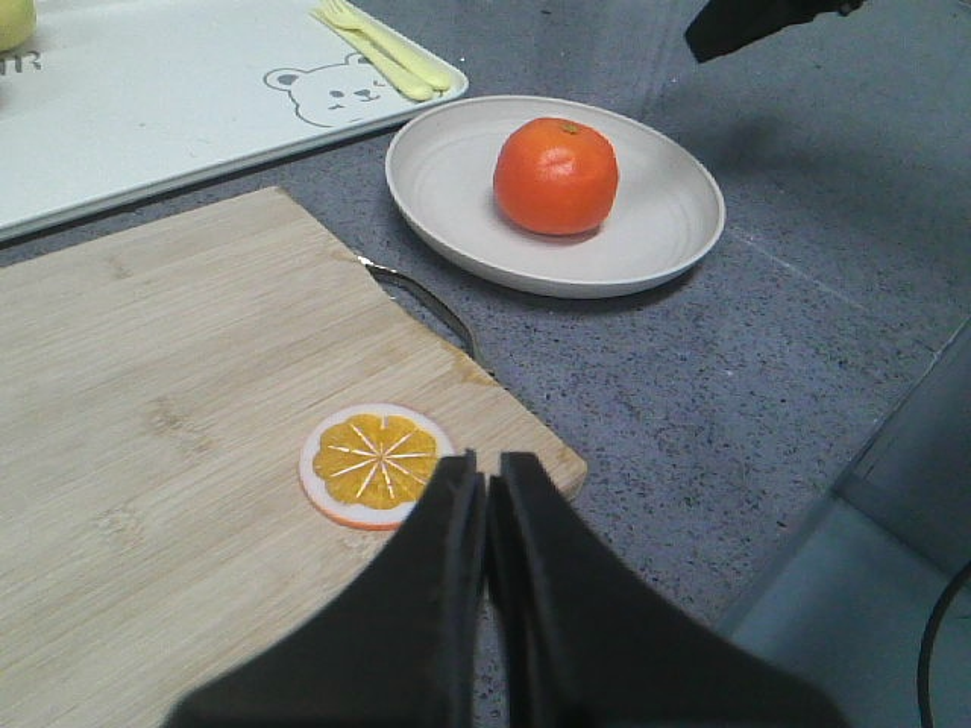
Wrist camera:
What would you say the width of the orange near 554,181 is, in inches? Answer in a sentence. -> A gripper closing on the orange near 554,181 needs an opening of about 2.7 inches.
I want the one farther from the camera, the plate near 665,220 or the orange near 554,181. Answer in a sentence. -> Between the orange near 554,181 and the plate near 665,220, the one that lies farther from the camera is the plate.
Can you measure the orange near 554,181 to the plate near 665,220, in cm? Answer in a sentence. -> In the real scene, the orange near 554,181 and the plate near 665,220 are separated by 9.9 centimeters, point to point.
